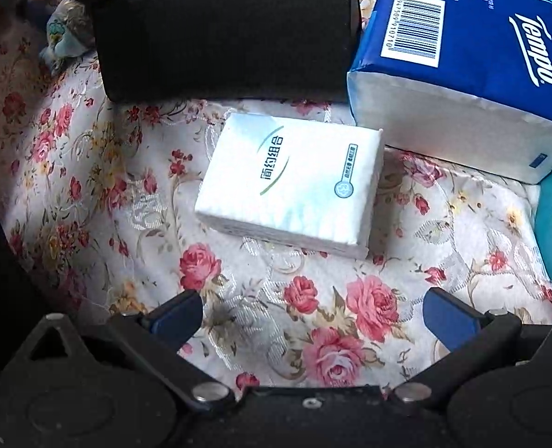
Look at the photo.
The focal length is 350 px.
> Please compute the straight-line distance between the spot at <497, 224> and the big blue Tempo tissue pack at <468, 34>. Use centimeters. Answer in JSON.
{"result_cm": 8}
> Determine whether the big blue Tempo tissue pack at <468, 34> or the spot at <227, 294> is closer to the camera. Answer in JSON.
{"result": "big blue Tempo tissue pack at <468, 34>"}
> The spot at <497, 224> vs the black oblong case at <231, 29>: is the first one nearer the camera? Answer in JSON.
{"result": true}
> Judge whether the spot at <472, 386> lies more than 9 centimeters away from the camera. Answer in JSON.
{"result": false}
> What's the as-the-crow-flies distance from the black oblong case at <231, 29> to the spot at <58, 101> (centimeters)? Answer in JSON.
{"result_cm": 19}
> Is the spot at <381, 321> nearer than 7 centimeters to the camera or not? Answer in JSON.
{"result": false}
